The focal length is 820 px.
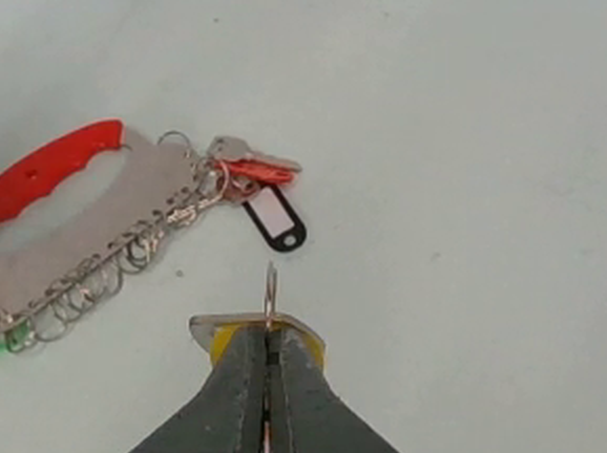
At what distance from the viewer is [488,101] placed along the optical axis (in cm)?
48.3

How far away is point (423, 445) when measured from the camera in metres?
0.378

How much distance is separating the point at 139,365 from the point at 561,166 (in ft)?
0.833

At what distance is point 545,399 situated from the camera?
38.9 centimetres

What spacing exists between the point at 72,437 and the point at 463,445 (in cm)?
18.4

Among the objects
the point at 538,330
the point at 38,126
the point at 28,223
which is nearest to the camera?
the point at 538,330

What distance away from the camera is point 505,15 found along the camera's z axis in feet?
1.703

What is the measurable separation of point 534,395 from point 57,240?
25.9cm

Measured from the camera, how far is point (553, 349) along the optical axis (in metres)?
0.402

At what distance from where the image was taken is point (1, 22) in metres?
0.523

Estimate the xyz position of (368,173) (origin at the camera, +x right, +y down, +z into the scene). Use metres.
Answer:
(0.035, -0.031, 0.458)

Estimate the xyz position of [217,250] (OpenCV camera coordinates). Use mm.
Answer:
(-47, 12, 433)

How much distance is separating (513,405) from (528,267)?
7.6 cm

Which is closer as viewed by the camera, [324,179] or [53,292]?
[53,292]

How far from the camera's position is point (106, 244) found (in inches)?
17.12

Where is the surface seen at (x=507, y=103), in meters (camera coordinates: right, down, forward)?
(0.118, -0.072, 0.483)

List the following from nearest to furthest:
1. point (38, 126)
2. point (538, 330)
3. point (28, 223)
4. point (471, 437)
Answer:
point (471, 437) → point (538, 330) → point (28, 223) → point (38, 126)

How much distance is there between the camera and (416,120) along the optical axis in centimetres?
47.7

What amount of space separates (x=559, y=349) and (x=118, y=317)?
0.725 ft

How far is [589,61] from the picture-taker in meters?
0.498

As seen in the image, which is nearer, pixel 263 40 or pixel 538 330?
pixel 538 330

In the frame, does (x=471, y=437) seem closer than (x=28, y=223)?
Yes

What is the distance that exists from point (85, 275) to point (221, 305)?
7.5 cm
